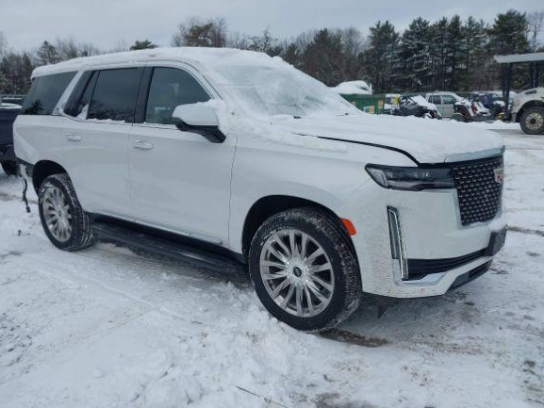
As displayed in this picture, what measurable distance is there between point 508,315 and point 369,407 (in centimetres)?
158

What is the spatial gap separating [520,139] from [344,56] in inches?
1991

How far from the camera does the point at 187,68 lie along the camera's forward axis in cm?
382

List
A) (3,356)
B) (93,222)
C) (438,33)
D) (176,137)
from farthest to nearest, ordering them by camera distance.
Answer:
1. (438,33)
2. (93,222)
3. (176,137)
4. (3,356)

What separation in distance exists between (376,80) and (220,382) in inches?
2637

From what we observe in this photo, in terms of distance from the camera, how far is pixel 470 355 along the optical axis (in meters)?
3.03

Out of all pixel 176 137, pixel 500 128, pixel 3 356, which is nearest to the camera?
pixel 3 356

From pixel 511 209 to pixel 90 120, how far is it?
5478 mm

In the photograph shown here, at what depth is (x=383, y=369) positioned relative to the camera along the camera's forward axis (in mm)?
2903

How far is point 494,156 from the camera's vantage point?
327 cm

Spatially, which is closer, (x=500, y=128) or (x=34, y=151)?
(x=34, y=151)

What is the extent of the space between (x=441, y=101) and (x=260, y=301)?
27.4 meters

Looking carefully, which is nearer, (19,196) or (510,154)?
(19,196)

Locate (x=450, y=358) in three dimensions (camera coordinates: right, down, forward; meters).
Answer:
(1.14, 0.99, 3.00)

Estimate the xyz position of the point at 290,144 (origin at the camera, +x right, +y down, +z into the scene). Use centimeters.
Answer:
(13, -40, 314)

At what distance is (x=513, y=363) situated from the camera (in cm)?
293

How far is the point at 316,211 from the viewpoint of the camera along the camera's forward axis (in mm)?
3140

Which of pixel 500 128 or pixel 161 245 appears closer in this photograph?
pixel 161 245

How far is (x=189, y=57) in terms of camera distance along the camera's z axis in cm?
386

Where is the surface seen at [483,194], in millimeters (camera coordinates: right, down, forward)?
(1420, -63, 3157)

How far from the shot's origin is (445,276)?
294 centimetres

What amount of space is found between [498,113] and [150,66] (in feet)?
85.7

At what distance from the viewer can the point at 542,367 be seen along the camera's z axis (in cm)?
288
